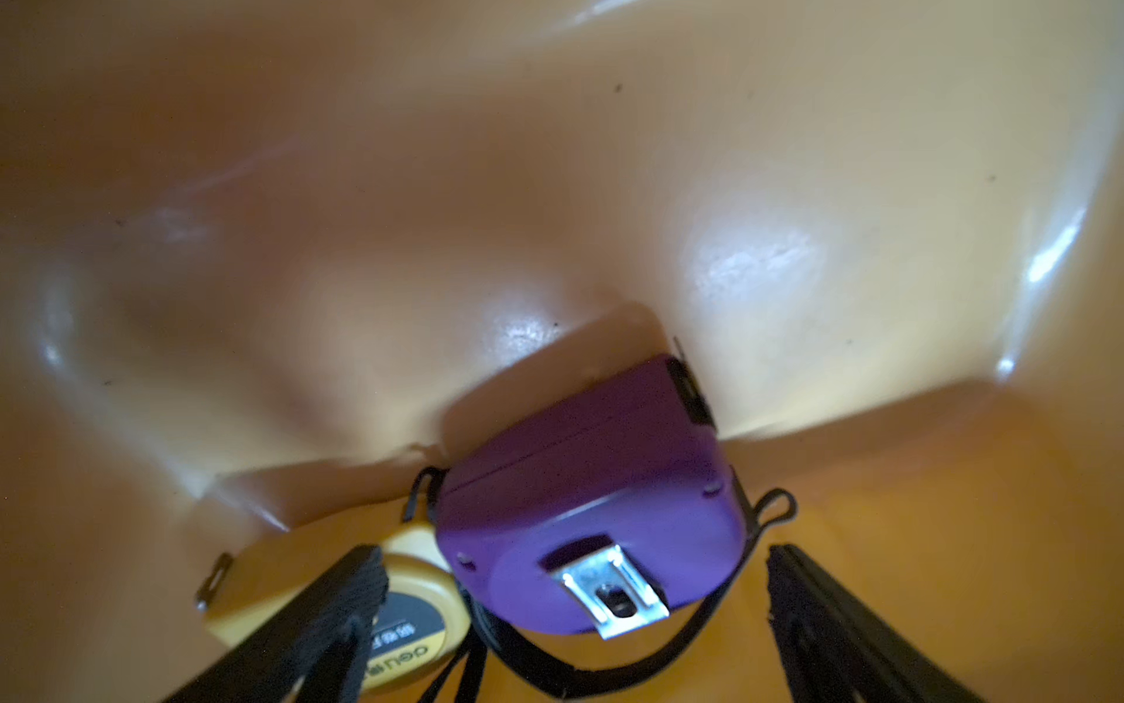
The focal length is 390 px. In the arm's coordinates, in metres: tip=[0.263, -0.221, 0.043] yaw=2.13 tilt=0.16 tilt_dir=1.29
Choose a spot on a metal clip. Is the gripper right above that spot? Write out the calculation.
Metal clip: pixel (622, 604)
Spot straight below the gripper: (565, 565)
Gap right in the image ≈ 0.014 m
Gap up in the image ≈ -0.008 m
Image right, in the arm's axes = (cos(yaw), sin(yaw)) = (cos(2.13), sin(2.13)) = (-0.531, 0.848)
Image up, in the arm's axes = (-sin(yaw), cos(yaw)) = (-0.848, -0.531)
Move = gap right × image right + gap up × image up = 0.014 × (-0.531, 0.848) + (-0.008) × (-0.848, -0.531) = (-0.001, 0.016) m
Target = tip + move = (0.263, -0.221) + (-0.001, 0.016) = (0.262, -0.205) m
Distance to move = √((-0.001)² + 0.016²) = 0.016 m
Lined up (within 0.02 m)? 0.016 < 0.02, so yes
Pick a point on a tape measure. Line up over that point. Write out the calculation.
Tape measure: pixel (252, 584)
Spot straight below the gripper: (565, 565)
Gap right in the image ≈ -0.079 m
Gap up in the image ≈ -0.007 m
Image right, in the arm's axes = (cos(yaw), sin(yaw)) = (cos(2.13), sin(2.13)) = (-0.531, 0.848)
Image up, in the arm's axes = (-sin(yaw), cos(yaw)) = (-0.848, -0.531)
Move = gap right × image right + gap up × image up = -0.079 × (-0.531, 0.848) + (-0.007) × (-0.848, -0.531) = (0.048, -0.063) m
Target = tip + move = (0.263, -0.221) + (0.048, -0.063) = (0.311, -0.284) m
Distance to move = √(0.048² + (-0.063)²) = 0.079 m
Lined up to begin with (within 0.02 m)? 0.079 ≥ 0.02, so no
